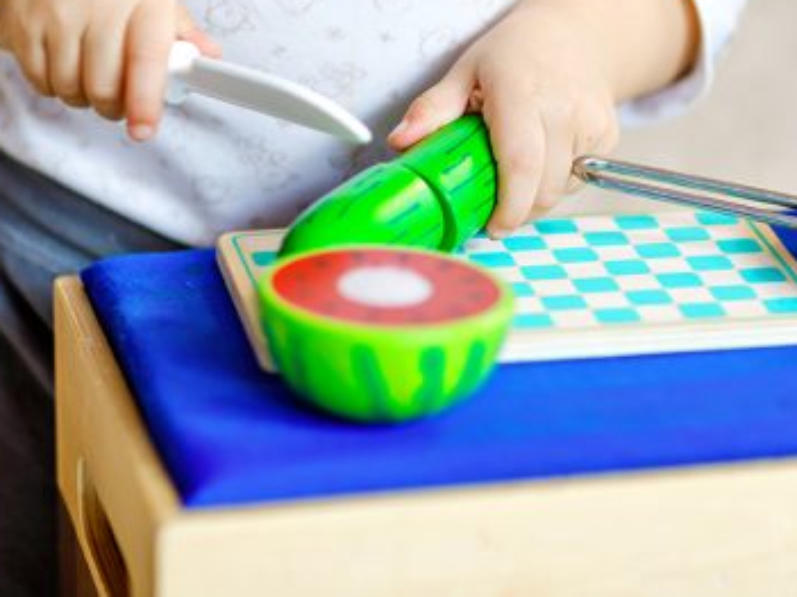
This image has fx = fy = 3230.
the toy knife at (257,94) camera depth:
35.2 in
